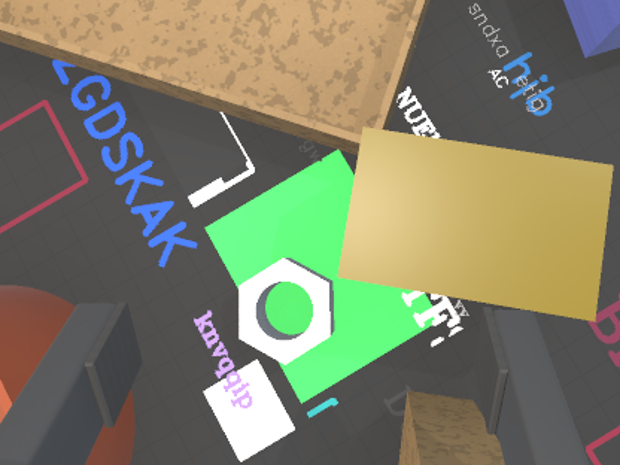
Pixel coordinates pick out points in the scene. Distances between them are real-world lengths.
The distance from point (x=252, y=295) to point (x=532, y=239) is 3.1in.
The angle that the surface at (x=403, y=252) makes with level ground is 0°.
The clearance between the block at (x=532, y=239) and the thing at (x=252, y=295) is 0.2in.
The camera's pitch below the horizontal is 82°.
